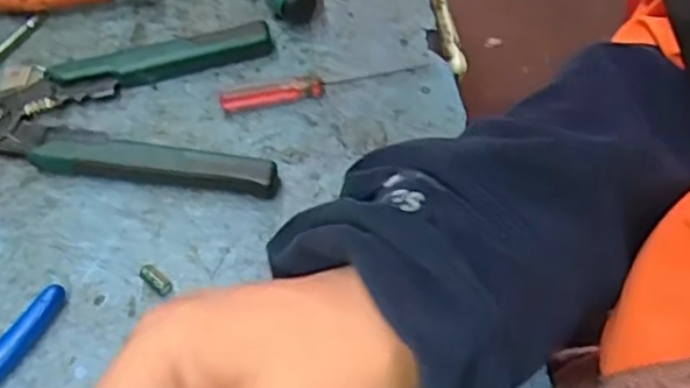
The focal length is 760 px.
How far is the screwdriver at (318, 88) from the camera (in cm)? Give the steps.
Edges: (219, 103), (427, 66)
Physical size parallel to the image plane ≈ 11.7 cm
Apparent size = √((427 − 219)² + (103 − 66)²) = 211 px
Distance from the camera = focal length × physical size ÷ apparent size = 760 × 11.7 ÷ 211 = 42.1 cm
